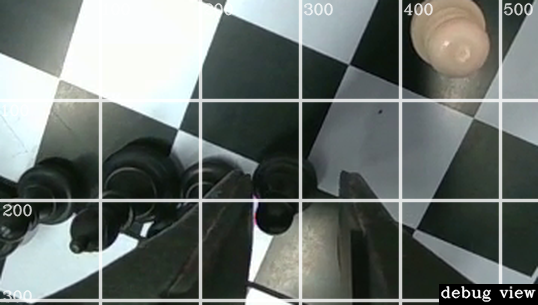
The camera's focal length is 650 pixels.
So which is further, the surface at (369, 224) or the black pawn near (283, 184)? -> the black pawn near (283, 184)
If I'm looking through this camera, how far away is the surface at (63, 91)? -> roughly 163 millimeters
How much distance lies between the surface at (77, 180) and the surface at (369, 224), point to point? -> roughly 89 millimeters
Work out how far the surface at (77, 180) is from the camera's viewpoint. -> roughly 169 millimeters
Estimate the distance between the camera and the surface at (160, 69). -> roughly 156 millimeters
